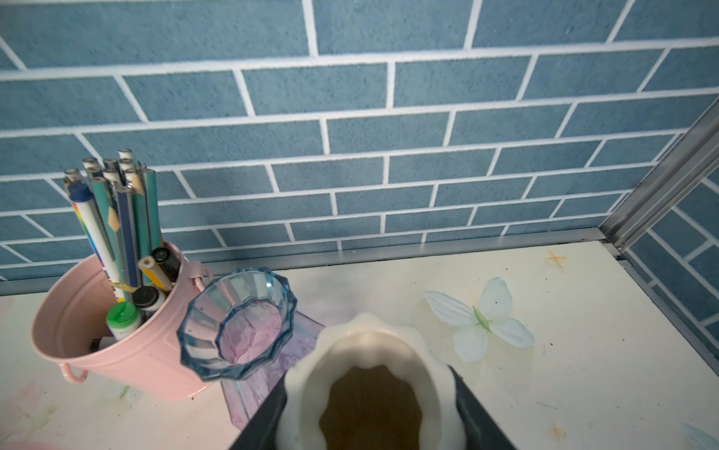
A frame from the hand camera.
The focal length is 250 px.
Which is the closer of the two, the point at (187, 217) or the point at (173, 373)?
Answer:
point at (173, 373)
I want to know how far the point at (163, 90) is from the camera. Report lengths in inches.
Answer:
8.3
What's the depth to the point at (239, 185)? Report lengths in inches.
Answer:
11.1
Which object, the point at (95, 43) or the point at (539, 228), has more distance to the camera?
Answer:
point at (539, 228)
What's the camera's distance to the point at (357, 198)? Report lengths in inches.
Answer:
12.3
How far apart are the point at (95, 43) and the point at (163, 90) in real space, point to point? Report lengths in inches.
Answer:
1.7
If I drew a straight line from the point at (173, 373) to the point at (239, 185), how long would it be? Report lengths in inches.
Answer:
6.9
